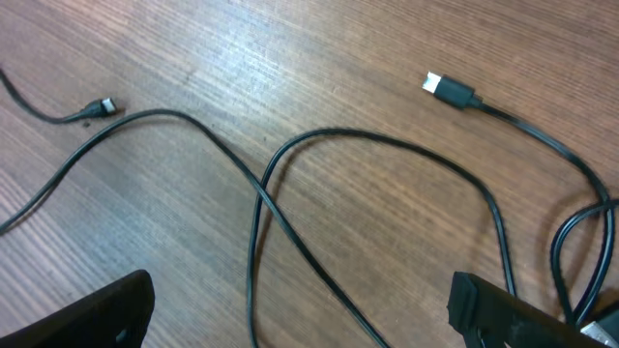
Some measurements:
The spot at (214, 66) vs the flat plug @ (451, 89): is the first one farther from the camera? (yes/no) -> Yes.
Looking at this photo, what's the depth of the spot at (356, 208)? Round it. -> 16 cm from the camera.
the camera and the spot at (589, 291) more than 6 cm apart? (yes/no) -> Yes.
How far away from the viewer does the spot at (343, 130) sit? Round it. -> About 16 cm from the camera.
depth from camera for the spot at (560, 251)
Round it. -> Estimated at 13 cm.
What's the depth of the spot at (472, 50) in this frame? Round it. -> Roughly 15 cm from the viewpoint.
